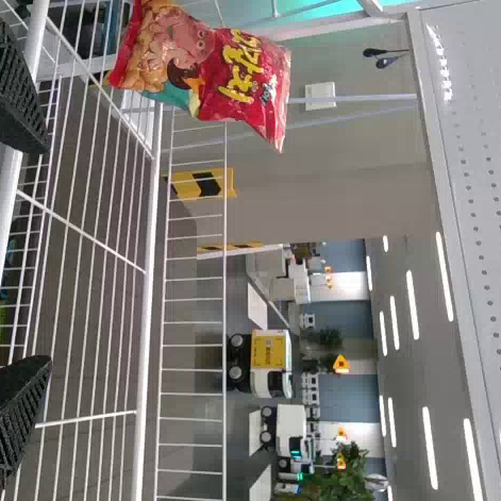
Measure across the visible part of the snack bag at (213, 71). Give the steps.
Actual size ≈ 21.8 cm
Opposite edges: (125, 37), (288, 100)
Size in pixels = √((288 - 125)² + (100 - 37)²) = 175 px
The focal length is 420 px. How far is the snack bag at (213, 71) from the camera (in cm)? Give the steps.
Depth = focal length × actual size / size in pixels = 420 × 21.8 / 175 = 52.3 cm
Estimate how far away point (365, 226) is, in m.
2.080
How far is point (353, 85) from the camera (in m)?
1.680
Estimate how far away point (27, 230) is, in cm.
60.1
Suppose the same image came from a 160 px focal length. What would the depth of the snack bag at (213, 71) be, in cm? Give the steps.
Depth = focal length × actual size / size in pixels = 160 × 21.8 / 175 = 19.9 cm
